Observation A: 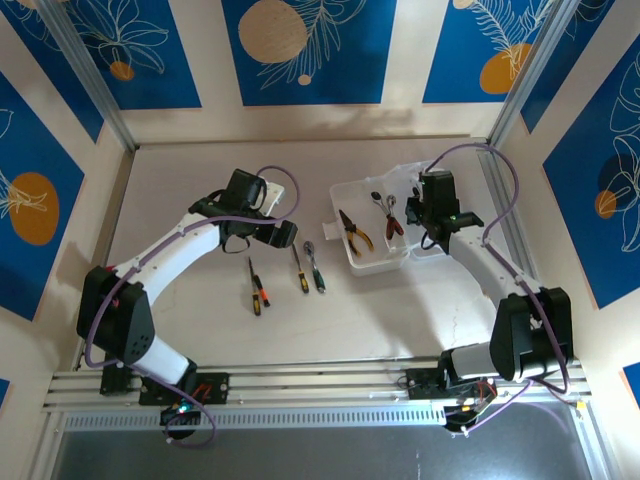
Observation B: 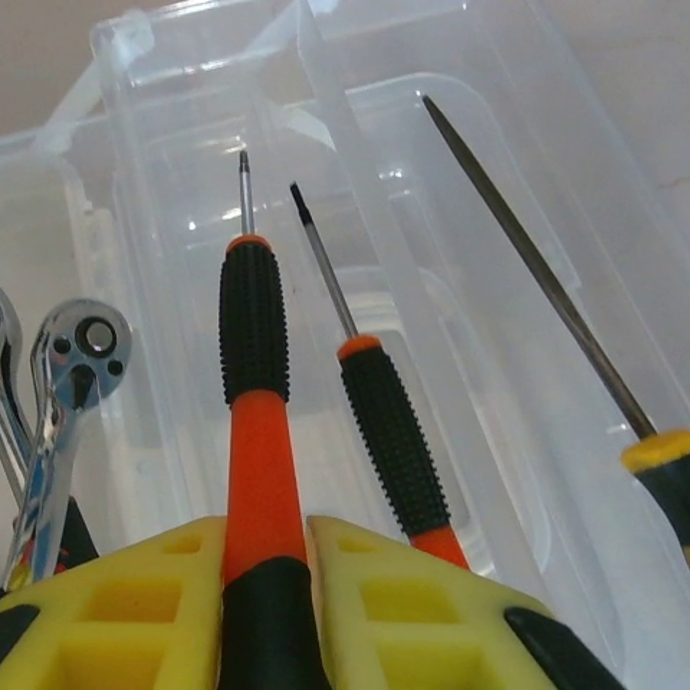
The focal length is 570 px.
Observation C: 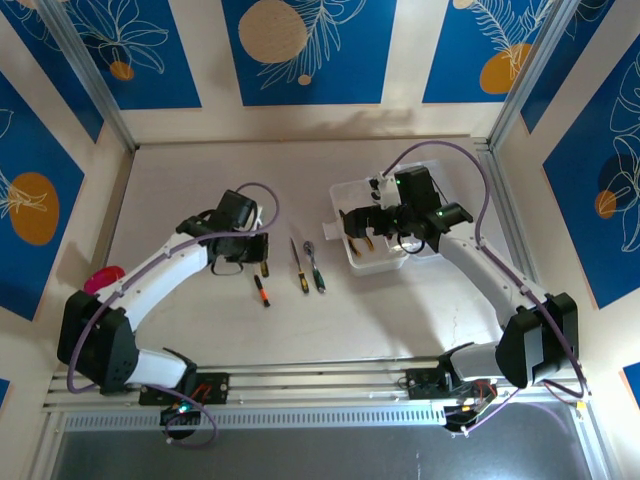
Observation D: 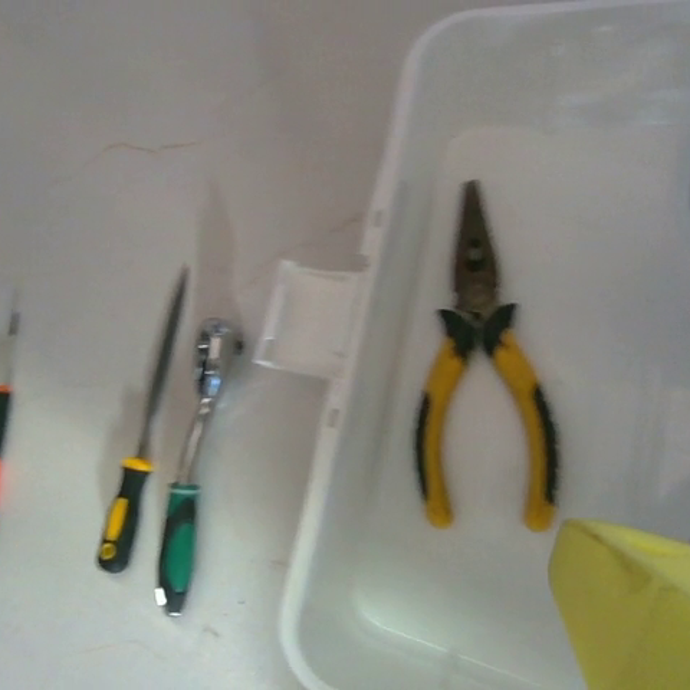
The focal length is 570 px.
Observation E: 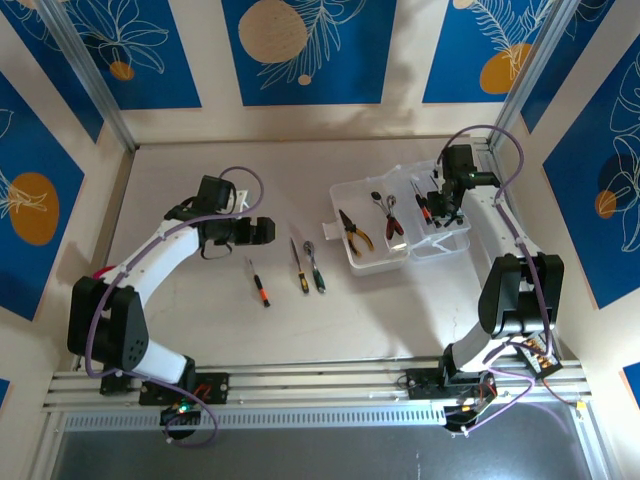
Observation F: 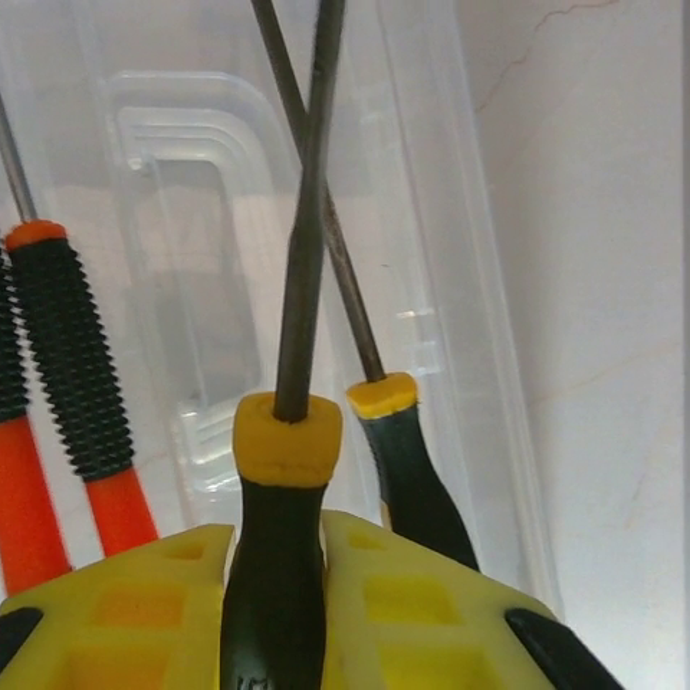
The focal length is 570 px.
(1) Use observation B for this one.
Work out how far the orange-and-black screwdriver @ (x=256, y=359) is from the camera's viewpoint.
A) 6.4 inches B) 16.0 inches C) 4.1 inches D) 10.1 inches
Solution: C) 4.1 inches
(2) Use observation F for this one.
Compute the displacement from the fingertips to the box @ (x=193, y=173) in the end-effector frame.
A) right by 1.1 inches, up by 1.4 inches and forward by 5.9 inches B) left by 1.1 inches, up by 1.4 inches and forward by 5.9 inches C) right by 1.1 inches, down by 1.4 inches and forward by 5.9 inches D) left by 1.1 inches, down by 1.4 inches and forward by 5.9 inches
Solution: B) left by 1.1 inches, up by 1.4 inches and forward by 5.9 inches
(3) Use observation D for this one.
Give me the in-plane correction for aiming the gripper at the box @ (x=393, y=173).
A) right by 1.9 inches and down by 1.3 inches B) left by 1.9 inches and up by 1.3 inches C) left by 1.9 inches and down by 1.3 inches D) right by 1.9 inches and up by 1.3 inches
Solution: D) right by 1.9 inches and up by 1.3 inches
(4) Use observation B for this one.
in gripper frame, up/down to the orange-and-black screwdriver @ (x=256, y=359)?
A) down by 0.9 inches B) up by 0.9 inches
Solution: B) up by 0.9 inches
